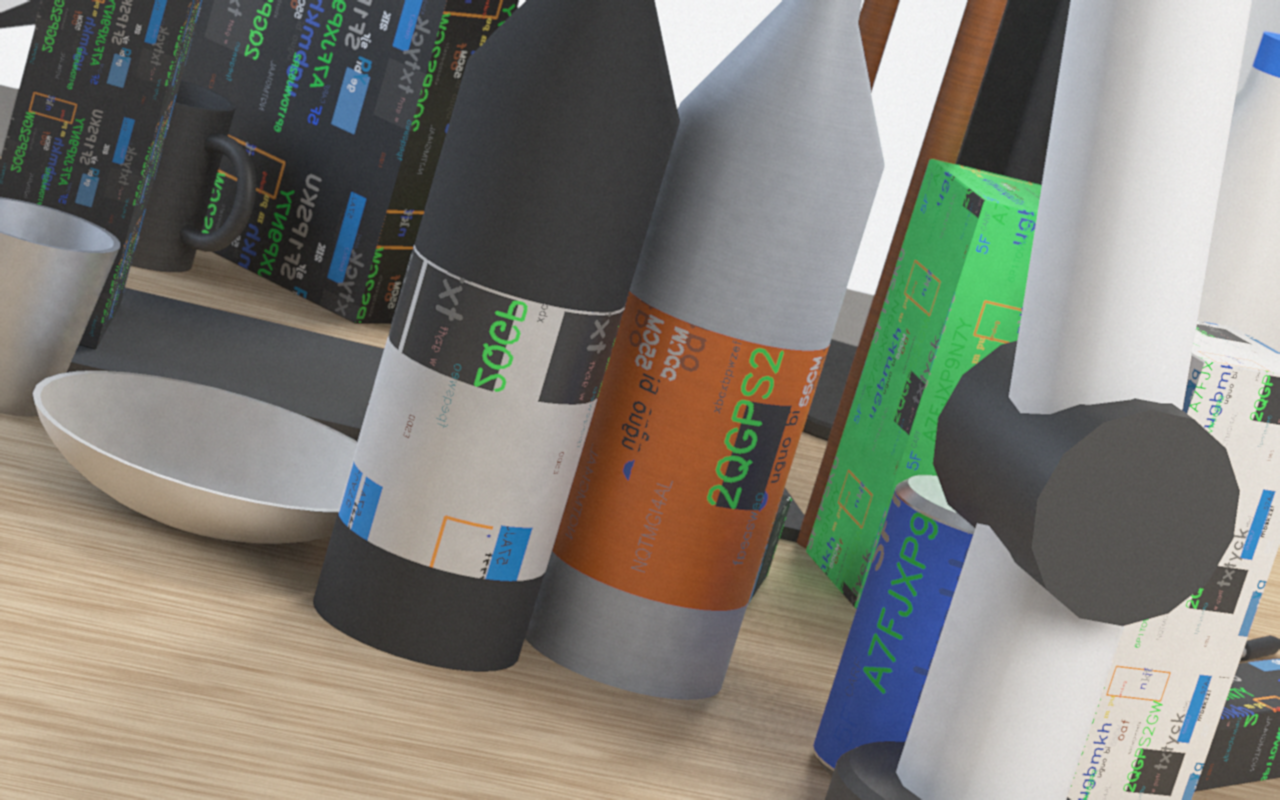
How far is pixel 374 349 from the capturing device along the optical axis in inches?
81.21

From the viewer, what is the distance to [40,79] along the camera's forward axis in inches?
73.77

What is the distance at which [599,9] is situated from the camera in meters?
1.578

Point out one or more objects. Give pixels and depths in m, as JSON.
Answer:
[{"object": "plug", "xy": [1260, 647], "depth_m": 2.002}]

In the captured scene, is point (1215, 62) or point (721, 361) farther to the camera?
point (721, 361)

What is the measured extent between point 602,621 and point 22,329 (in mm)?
302

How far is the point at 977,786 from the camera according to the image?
1.514 meters

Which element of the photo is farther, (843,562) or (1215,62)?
(843,562)

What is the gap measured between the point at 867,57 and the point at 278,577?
20.95 inches

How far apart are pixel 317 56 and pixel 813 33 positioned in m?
0.573

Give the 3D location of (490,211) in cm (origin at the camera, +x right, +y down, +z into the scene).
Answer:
(-5.8, -7.4, 158.1)

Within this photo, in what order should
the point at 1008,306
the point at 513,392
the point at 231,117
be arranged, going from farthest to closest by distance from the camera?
the point at 231,117
the point at 1008,306
the point at 513,392

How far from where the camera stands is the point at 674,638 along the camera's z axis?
1663 mm

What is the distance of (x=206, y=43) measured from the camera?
219.1cm

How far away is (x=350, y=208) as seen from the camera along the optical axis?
2131mm

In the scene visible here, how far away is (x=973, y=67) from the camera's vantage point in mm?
1904

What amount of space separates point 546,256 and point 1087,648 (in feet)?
0.861

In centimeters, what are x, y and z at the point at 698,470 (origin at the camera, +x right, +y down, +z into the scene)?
(2.4, 2.9, 164.3)
